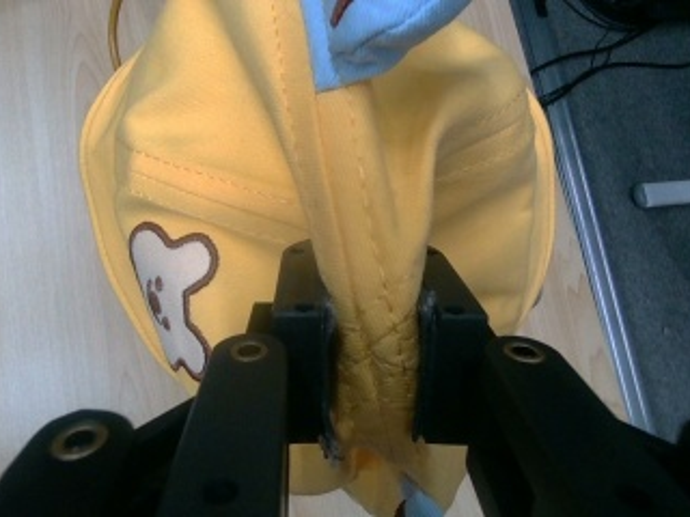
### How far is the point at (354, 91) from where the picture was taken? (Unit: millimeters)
69 millimeters

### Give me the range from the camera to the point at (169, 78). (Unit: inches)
3.9 inches

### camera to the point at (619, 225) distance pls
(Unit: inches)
53.6 inches

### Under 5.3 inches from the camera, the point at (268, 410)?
yes

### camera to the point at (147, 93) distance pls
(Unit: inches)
4.0 inches

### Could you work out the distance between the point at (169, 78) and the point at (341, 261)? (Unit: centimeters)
5.8 centimeters

